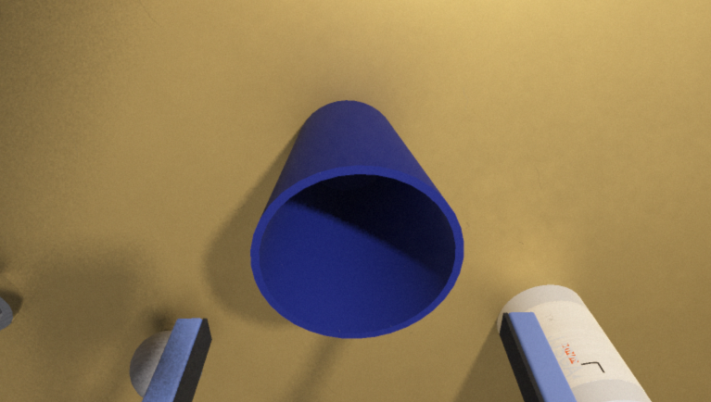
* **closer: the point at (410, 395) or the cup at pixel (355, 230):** the cup at pixel (355, 230)
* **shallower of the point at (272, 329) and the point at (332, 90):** the point at (332, 90)
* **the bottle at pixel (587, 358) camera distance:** 0.25 meters
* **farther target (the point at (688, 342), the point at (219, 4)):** the point at (688, 342)
